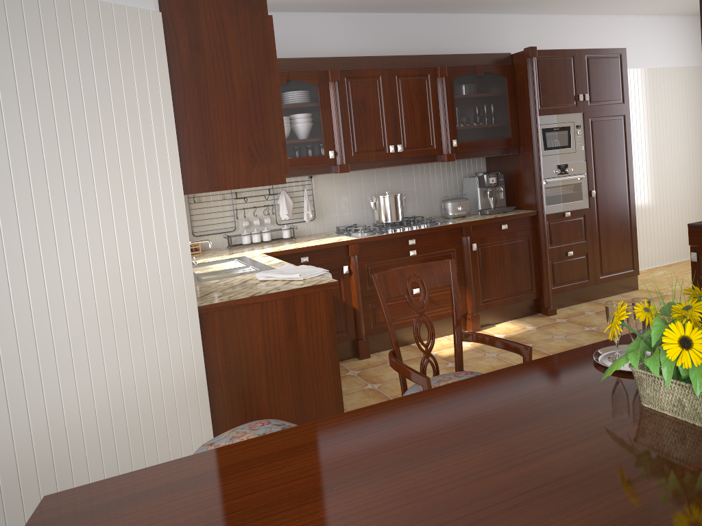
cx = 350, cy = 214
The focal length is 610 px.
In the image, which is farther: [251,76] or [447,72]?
[447,72]

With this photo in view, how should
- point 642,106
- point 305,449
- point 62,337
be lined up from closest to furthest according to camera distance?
point 305,449 → point 62,337 → point 642,106

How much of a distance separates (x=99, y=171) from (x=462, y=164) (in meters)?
3.52

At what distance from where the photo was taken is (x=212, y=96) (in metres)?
2.41

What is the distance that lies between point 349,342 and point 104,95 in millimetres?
2533

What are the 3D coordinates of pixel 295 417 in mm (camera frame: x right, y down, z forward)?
(-235, 866, 2585)

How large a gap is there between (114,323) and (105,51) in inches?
36.3

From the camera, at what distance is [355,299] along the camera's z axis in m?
4.04

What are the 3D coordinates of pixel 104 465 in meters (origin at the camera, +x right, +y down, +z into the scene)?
(-0.81, 0.83, 2.00)

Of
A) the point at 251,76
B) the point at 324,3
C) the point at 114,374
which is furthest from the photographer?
the point at 324,3

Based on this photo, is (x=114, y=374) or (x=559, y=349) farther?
(x=559, y=349)

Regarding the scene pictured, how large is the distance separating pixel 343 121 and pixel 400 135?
0.44m

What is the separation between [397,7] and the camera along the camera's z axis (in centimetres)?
459

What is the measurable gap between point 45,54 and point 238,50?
2.52 ft

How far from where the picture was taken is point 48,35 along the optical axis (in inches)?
74.3

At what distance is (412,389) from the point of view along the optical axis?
1.96 meters

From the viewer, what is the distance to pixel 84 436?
1941 millimetres

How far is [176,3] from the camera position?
7.69ft

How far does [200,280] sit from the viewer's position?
296cm

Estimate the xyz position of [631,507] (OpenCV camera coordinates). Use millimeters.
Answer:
(426, 446, 922)

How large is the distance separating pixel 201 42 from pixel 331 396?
62.1 inches

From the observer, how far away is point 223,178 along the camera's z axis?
244 centimetres
